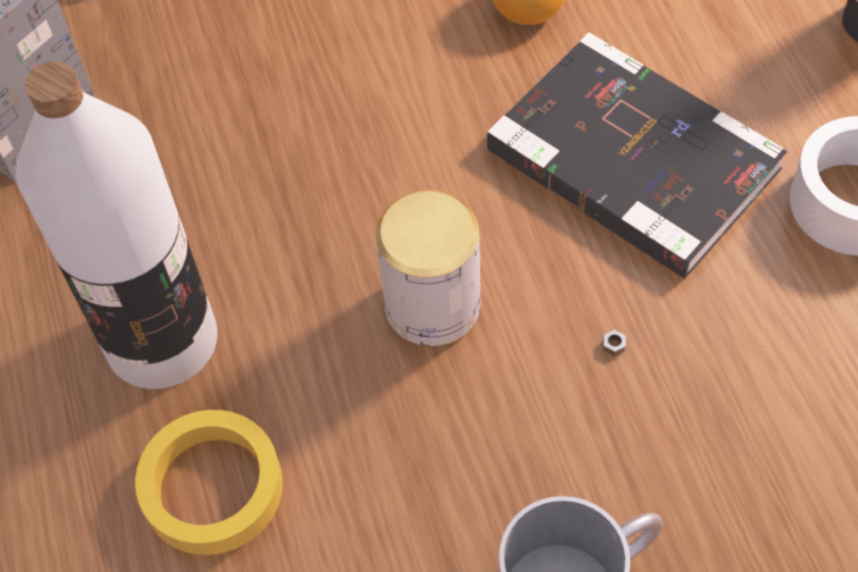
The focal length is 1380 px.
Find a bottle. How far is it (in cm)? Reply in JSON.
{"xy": [114, 231], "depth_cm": 87.0}
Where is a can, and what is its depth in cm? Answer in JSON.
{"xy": [429, 266], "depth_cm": 96.6}
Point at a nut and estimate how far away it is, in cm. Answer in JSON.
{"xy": [617, 337], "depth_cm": 105.1}
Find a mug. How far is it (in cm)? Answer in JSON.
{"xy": [573, 538], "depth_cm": 95.2}
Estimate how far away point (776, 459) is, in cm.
99.9
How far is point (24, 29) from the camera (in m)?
1.064
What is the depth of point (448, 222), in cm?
98.4
